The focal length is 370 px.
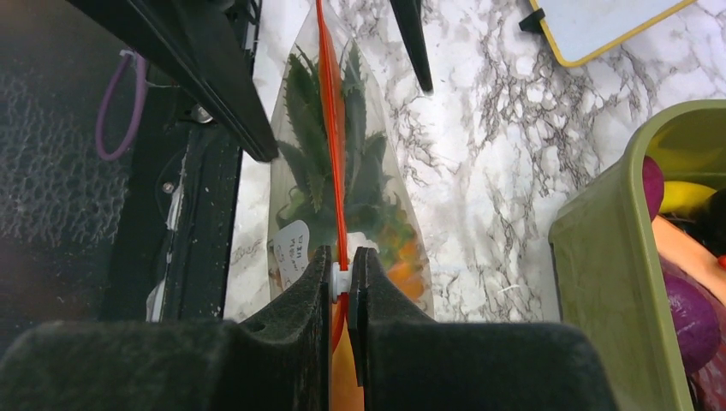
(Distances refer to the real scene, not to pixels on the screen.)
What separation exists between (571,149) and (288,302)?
45.3cm

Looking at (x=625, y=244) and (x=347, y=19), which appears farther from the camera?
(x=347, y=19)

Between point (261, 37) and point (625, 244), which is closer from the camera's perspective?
point (625, 244)

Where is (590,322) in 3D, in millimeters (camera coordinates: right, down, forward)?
(193, 98, 315)

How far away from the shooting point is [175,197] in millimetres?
417

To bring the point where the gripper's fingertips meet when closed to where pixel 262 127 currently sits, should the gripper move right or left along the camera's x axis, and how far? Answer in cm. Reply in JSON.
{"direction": "left", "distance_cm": 3.6}

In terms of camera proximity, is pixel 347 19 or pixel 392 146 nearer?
pixel 392 146

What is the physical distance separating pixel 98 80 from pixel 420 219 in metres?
0.44

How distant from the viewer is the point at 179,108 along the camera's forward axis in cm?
44.9

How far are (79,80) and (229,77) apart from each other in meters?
0.46

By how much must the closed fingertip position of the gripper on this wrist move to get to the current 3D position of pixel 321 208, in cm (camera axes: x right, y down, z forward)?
(-1.4, -1.8, 2.6)

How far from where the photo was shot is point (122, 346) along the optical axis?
1.28 inches

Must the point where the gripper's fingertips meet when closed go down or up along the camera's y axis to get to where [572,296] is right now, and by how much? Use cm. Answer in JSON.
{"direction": "down", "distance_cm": 6.4}

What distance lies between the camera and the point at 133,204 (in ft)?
1.36

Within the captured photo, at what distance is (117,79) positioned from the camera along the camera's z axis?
0.46 metres

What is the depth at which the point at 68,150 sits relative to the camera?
434 mm

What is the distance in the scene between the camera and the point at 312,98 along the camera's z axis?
0.18 metres

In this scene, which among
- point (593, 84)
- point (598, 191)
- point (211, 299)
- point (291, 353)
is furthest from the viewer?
point (593, 84)

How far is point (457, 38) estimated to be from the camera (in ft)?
1.61

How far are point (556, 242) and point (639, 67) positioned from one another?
29.1 centimetres

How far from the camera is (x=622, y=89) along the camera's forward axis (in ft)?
1.54

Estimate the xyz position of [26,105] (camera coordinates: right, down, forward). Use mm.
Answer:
(-417, -126, 452)

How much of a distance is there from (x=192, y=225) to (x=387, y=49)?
0.33 meters

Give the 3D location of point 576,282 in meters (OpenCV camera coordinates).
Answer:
(0.192, 0.068, 0.336)

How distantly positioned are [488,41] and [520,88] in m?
0.08

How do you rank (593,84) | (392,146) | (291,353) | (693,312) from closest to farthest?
(291,353) < (693,312) < (392,146) < (593,84)

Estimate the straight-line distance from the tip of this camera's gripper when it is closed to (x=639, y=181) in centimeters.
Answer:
22.0
